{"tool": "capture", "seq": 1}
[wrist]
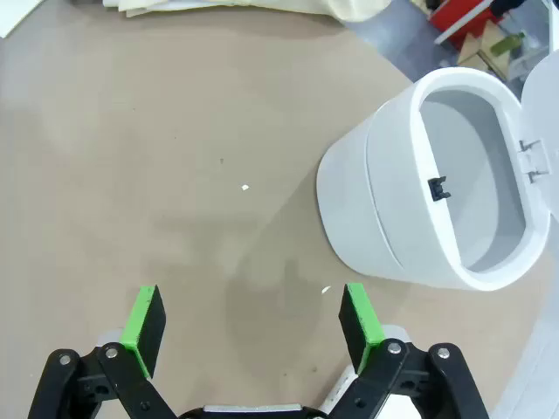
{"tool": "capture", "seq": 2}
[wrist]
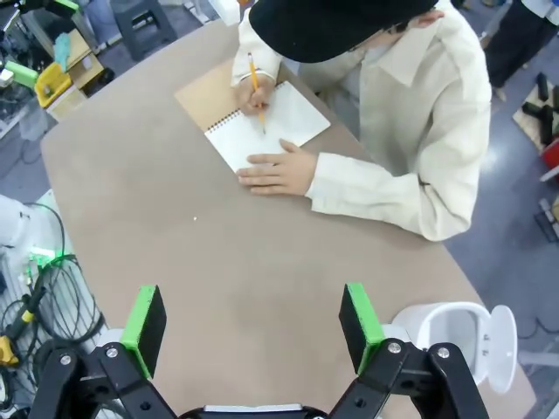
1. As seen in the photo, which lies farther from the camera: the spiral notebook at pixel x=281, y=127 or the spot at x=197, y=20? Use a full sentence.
Of the pair the spiral notebook at pixel x=281, y=127 and the spot at x=197, y=20, the one farther out is the spot at x=197, y=20.
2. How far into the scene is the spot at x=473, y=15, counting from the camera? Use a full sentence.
The camera's distance to the spot at x=473, y=15 comes out to 1808 mm.
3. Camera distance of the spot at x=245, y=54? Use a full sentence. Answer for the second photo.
The z-distance from the camera to the spot at x=245, y=54 is 596 mm.
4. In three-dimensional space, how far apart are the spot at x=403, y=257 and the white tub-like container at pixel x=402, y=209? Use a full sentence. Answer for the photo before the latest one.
The white tub-like container at pixel x=402, y=209 lies at a distance from the spot at x=403, y=257 of about 34 mm.
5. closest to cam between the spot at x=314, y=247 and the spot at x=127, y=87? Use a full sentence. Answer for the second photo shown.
In the depth comparison of the spot at x=314, y=247 and the spot at x=127, y=87, the closer one is the spot at x=314, y=247.
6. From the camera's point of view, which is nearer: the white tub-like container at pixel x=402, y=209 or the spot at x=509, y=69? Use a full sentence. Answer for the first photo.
Comparing the white tub-like container at pixel x=402, y=209 and the spot at x=509, y=69, the smaller distance from the camera belongs to the white tub-like container at pixel x=402, y=209.
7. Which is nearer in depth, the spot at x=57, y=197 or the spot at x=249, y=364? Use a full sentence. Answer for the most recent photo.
Depth-wise, of the spot at x=57, y=197 and the spot at x=249, y=364, the nearer is the spot at x=249, y=364.
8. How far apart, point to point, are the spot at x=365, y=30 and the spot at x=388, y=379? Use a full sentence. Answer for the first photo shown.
The segment joining the spot at x=365, y=30 and the spot at x=388, y=379 has a length of 1681 mm.
